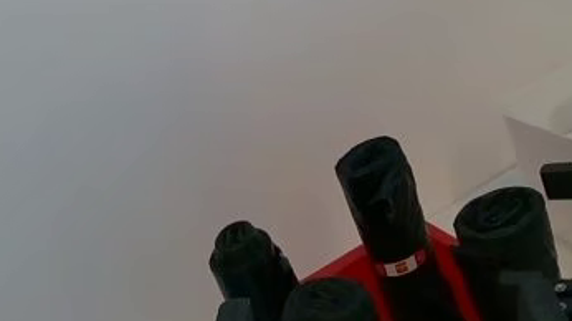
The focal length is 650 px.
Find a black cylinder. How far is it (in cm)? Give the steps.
Pixel: (374, 172)
Opposite edges: (373, 261), (428, 240)
Size in the image = √((428 - 373)² + (261 - 240)²) = 59 px
Actual size ≈ 3.9 cm
Distance from the camera = focal length × actual size / size in the image = 650 × 3.9 / 59 = 43.0 cm
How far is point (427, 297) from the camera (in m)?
0.428
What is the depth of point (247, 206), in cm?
54.5
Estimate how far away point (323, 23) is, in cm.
54.9
